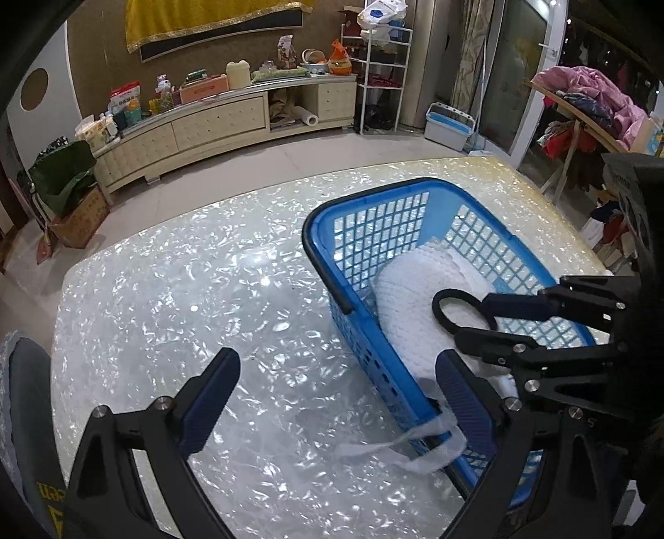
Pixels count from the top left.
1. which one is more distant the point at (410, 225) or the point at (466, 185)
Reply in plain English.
The point at (466, 185) is deeper.
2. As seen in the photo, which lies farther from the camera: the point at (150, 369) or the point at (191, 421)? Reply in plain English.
The point at (150, 369) is the farther one.
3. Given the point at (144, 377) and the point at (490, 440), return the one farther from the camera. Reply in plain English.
I think the point at (144, 377).
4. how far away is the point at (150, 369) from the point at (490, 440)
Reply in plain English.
The distance is about 0.327 metres.
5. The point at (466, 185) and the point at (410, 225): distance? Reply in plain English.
I'd say 0.339 metres.
